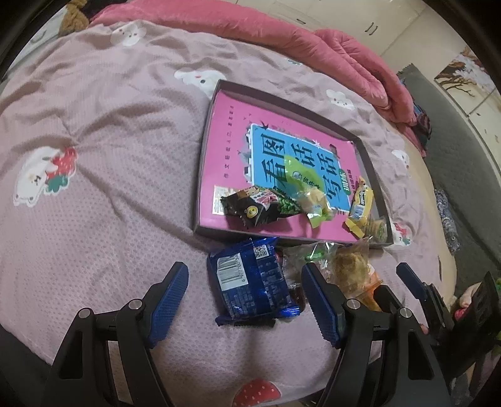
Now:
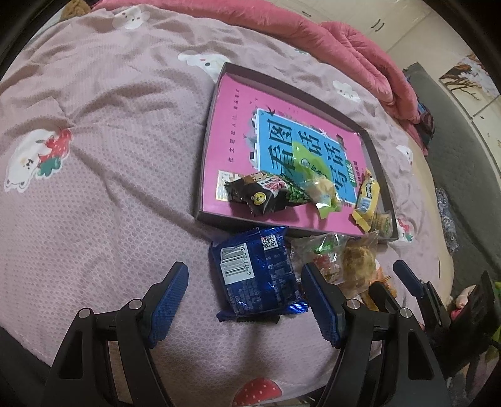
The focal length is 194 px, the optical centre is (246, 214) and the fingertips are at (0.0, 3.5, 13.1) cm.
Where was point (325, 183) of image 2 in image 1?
[316, 194]
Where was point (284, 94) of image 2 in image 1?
[277, 108]
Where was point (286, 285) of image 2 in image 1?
[278, 291]
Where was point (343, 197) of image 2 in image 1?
[336, 206]
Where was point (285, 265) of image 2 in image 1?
[276, 272]
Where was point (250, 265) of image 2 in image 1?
[244, 272]
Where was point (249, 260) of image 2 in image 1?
[243, 268]
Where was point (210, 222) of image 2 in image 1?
[207, 234]
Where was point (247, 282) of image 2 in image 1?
[241, 289]
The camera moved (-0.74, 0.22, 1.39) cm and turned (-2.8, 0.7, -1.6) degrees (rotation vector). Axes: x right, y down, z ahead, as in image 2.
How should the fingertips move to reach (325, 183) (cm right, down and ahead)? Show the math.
Match in image 1: (316, 194)
Lens distortion: too large to triangulate
Depth ≈ 19.7 cm
Right of the camera ≈ 8.6 cm
Down from the camera ≈ -3.4 cm
Offset = (right, down, depth) - fingertips = (8.6, -3.4, 19.7) - (0.0, 3.5, 13.1) = (8.6, -6.9, 6.6) cm
Between the fingers? no
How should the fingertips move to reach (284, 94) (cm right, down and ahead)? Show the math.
Match in image 1: (277, 108)
Lens distortion: too large to triangulate
Depth ≈ 26.3 cm
Right of the camera ≈ 6.0 cm
Down from the camera ≈ -19.2 cm
Offset = (right, down, depth) - fingertips = (6.0, -19.2, 26.3) - (0.0, 3.5, 13.1) = (6.0, -22.7, 13.2) cm
Between the fingers? no
